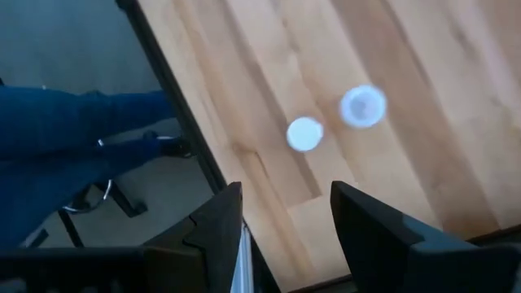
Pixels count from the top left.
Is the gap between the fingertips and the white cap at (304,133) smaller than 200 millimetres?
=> yes
